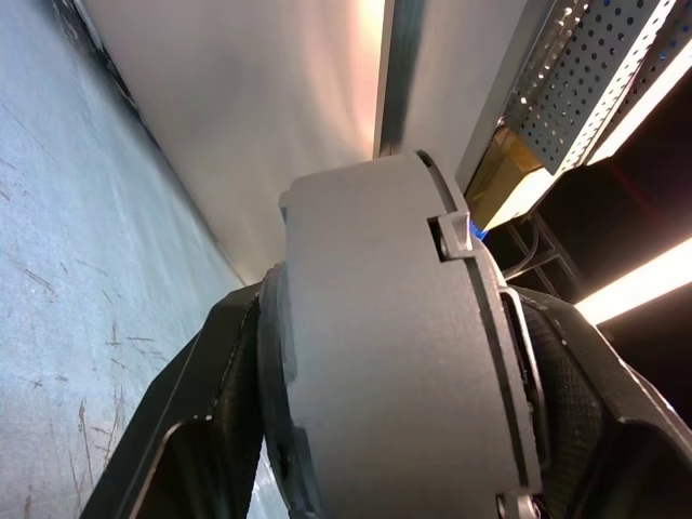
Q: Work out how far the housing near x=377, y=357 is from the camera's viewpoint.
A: 7 cm
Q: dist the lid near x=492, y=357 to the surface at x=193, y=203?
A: 74 cm
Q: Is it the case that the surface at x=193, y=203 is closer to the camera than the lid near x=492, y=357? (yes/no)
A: no
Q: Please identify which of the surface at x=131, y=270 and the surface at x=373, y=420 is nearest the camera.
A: the surface at x=373, y=420
